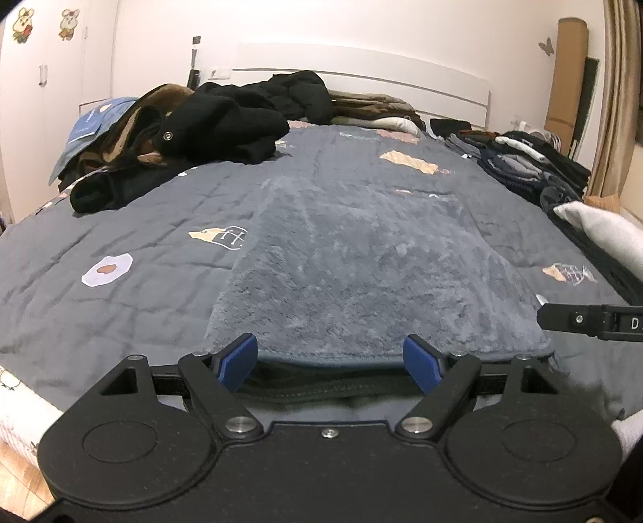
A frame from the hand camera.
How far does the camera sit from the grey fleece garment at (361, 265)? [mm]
272 mm from the camera.
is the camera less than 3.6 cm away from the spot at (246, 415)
No.
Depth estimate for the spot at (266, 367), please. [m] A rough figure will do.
Roughly 0.19 m.
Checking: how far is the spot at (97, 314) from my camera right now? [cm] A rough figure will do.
The camera is 23 cm from the spot at (97, 314).
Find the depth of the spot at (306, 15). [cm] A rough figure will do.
Somewhere near 140 cm.
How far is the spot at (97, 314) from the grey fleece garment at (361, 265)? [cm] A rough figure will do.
~27 cm
